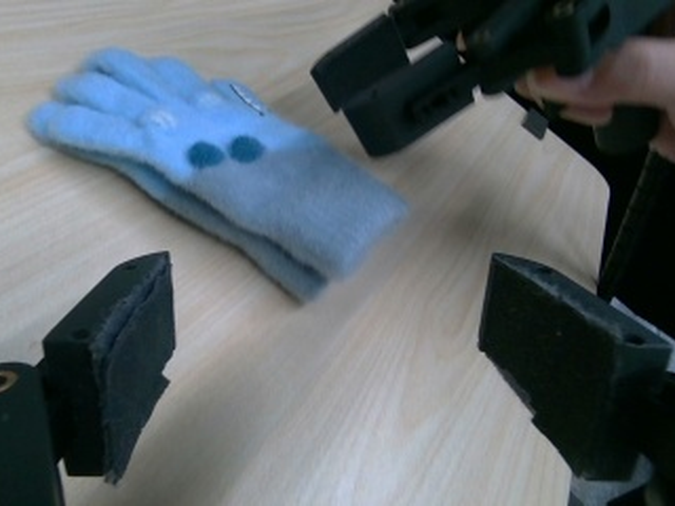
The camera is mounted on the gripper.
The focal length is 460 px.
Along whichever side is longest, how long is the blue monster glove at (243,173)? 12.8 cm or so.
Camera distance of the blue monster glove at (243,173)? Its depth is about 16.3 cm.
